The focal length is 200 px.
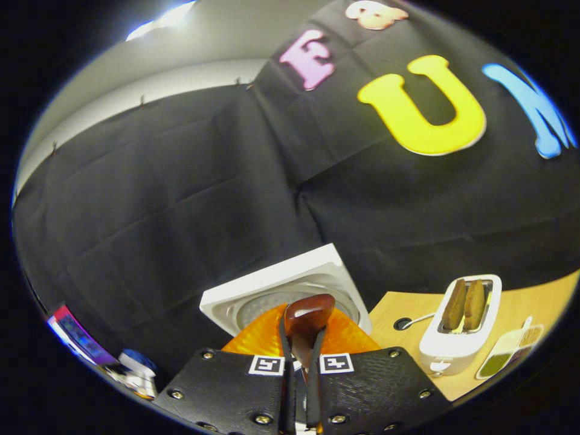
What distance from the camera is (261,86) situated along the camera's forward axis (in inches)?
25.91

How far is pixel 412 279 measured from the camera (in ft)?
1.763

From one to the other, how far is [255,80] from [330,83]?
386 millimetres

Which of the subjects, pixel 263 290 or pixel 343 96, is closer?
pixel 263 290

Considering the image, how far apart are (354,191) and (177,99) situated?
998mm

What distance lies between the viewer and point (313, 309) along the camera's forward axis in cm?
9.1

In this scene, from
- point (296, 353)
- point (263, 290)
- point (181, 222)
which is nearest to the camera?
point (296, 353)

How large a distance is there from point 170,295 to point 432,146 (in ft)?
3.617

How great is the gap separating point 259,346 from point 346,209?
588 millimetres

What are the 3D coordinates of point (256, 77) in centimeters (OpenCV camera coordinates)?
(-16.4, -72.9, 65.5)

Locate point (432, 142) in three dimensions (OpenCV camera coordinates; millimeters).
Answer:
(344, -210, 342)

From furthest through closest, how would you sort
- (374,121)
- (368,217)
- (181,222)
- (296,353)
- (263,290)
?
1. (181,222)
2. (368,217)
3. (374,121)
4. (263,290)
5. (296,353)

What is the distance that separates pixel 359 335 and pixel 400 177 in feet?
1.647

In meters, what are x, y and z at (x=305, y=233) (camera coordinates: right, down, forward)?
(0.058, 0.069, 0.732)

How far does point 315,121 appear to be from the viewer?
0.587 metres

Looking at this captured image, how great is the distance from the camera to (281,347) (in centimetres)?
7.7

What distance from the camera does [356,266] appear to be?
0.645m

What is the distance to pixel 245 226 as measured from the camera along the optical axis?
2.808ft

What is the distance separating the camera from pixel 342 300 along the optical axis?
21.0 centimetres

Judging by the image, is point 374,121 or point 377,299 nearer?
point 374,121

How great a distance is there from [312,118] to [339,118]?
0.100 metres

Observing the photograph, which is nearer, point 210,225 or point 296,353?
point 296,353

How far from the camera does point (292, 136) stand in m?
0.658
